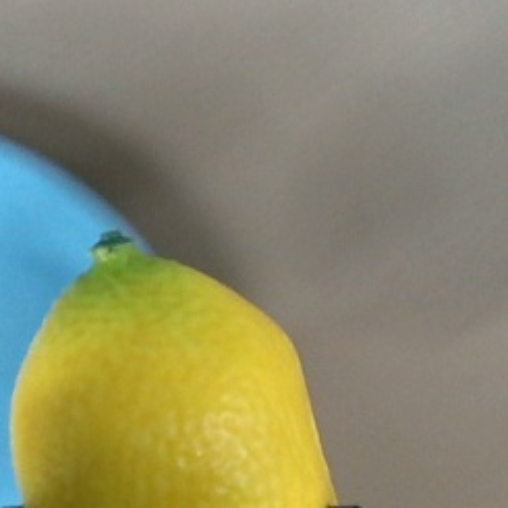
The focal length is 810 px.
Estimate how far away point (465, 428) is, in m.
0.290
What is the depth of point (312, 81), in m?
0.247
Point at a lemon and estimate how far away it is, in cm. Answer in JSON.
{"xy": [162, 434], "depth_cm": 13.9}
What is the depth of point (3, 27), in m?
0.245
